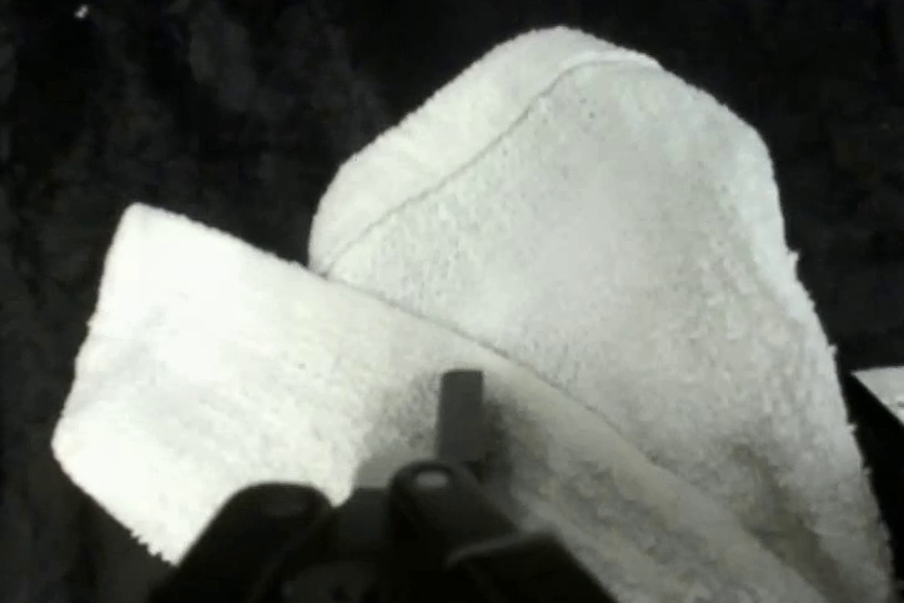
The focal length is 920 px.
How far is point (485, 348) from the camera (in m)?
0.14
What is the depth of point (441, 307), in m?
0.15
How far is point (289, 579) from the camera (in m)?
0.10
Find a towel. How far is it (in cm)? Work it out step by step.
Position in the image: (547, 251)
Edge pixels: (106, 260), (834, 355)
Span in the image = sqrt((834 - 106)**2 + (355 - 260)**2) = 734 px
True span ~ 12.6 cm
Depth = focal length * true span / span in the image = 920 * 12.6 / 734 = 15.8 cm
